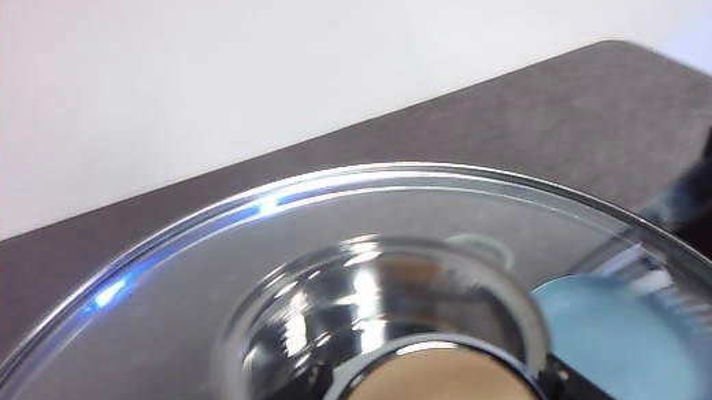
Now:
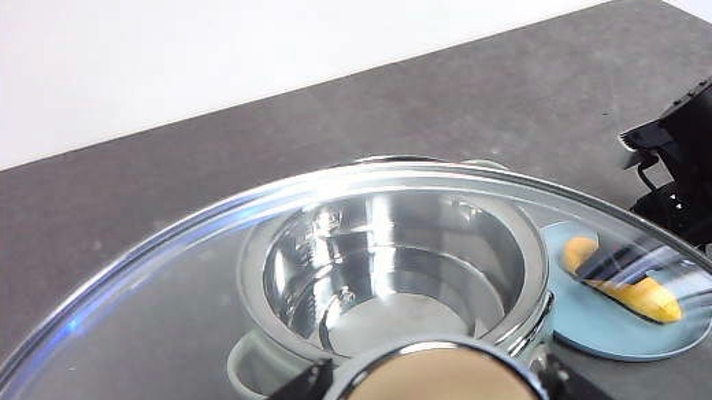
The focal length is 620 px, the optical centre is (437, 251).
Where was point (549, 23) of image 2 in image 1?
[527, 72]
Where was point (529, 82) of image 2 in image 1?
[511, 134]
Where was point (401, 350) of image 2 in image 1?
moved
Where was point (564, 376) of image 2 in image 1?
on the gripper
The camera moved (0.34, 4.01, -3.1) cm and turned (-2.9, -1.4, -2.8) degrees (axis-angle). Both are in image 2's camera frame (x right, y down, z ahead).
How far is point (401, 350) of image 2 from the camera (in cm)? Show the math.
In image 1: it moved, so can't triangulate
Depth ≈ 11.2 cm
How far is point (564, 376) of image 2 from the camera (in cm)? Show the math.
In image 1: it moves with the camera, so can't triangulate
Depth ≈ 11.9 cm
